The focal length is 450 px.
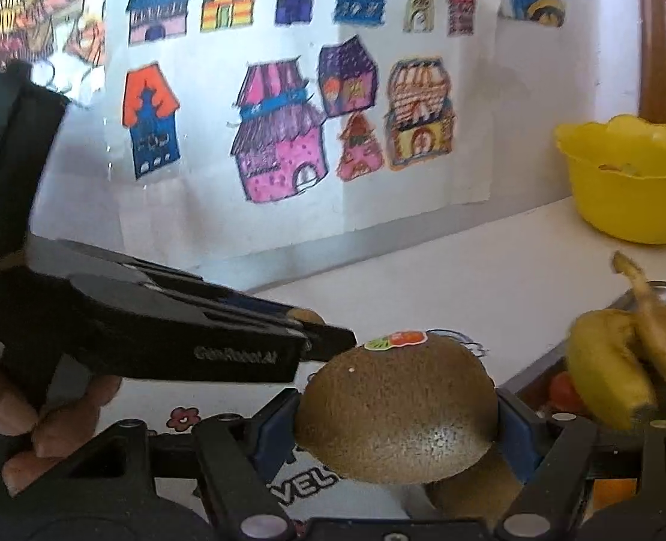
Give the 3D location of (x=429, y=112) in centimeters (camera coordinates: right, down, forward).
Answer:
(8.8, -15.1, 40.0)

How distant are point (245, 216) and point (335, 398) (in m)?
0.26

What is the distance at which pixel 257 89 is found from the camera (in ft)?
1.06

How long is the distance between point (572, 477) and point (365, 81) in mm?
358

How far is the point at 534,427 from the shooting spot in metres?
0.09

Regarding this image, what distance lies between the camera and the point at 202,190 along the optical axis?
1.081 ft

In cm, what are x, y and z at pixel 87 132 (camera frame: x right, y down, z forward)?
(-17.9, -9.9, 27.6)

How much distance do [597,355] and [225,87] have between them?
300 mm

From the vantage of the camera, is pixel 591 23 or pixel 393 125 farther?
pixel 591 23

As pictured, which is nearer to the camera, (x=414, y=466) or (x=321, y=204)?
(x=414, y=466)

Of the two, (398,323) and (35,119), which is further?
(398,323)

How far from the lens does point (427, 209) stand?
435mm

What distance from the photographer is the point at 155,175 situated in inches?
12.26

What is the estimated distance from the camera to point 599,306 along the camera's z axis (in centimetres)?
30.6

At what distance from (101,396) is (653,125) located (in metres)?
0.61

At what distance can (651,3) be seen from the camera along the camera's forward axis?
382mm

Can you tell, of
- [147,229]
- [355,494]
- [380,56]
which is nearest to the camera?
[355,494]

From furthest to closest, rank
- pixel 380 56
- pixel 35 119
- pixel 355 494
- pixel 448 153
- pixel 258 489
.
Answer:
1. pixel 448 153
2. pixel 380 56
3. pixel 355 494
4. pixel 35 119
5. pixel 258 489

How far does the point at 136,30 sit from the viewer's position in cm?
26.4

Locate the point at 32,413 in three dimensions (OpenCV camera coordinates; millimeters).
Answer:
(-110, 48, 129)

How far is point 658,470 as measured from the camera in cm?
5.7

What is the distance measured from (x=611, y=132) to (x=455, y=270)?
12.23 inches

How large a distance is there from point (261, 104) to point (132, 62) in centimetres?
10.7
